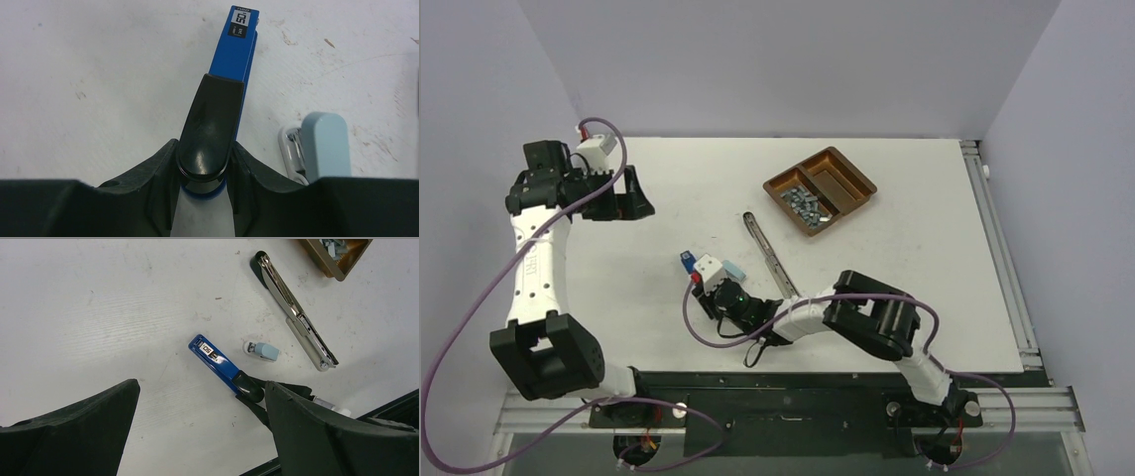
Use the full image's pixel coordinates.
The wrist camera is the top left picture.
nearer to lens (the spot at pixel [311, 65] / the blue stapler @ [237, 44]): the blue stapler @ [237, 44]
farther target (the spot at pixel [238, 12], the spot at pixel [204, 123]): the spot at pixel [238, 12]
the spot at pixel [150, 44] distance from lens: 19.6 centimeters
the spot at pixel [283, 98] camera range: 18.6 centimeters
